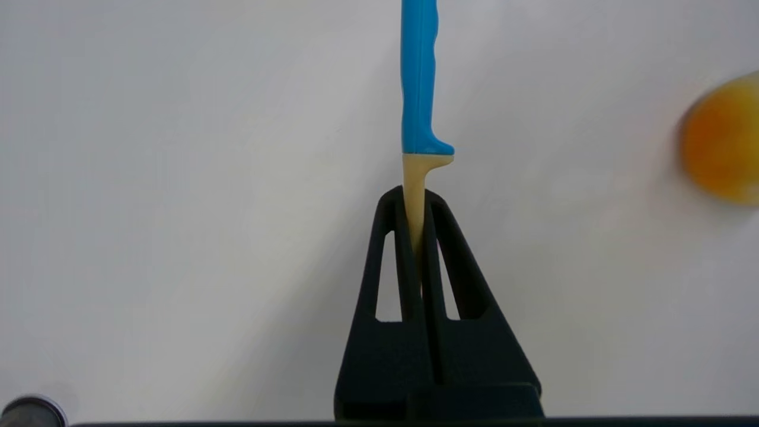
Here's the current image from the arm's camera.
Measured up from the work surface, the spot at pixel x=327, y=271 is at 0.000 metres.
